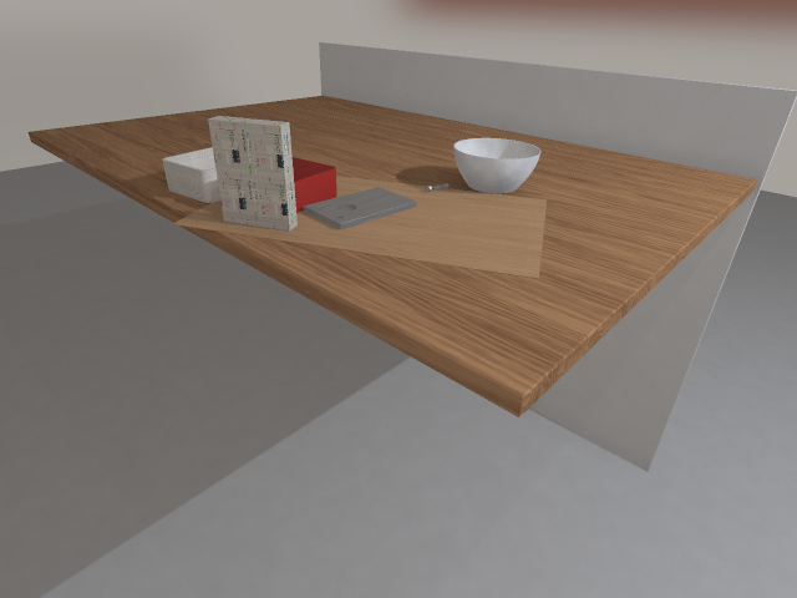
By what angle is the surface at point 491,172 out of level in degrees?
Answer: 69°
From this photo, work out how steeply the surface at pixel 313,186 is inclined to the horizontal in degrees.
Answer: 90°
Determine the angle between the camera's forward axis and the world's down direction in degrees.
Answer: 60°
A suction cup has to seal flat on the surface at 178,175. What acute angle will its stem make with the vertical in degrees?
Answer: 90°
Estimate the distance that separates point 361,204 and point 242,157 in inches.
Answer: 9 in
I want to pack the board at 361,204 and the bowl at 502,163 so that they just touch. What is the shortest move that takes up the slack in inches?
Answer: 5 in
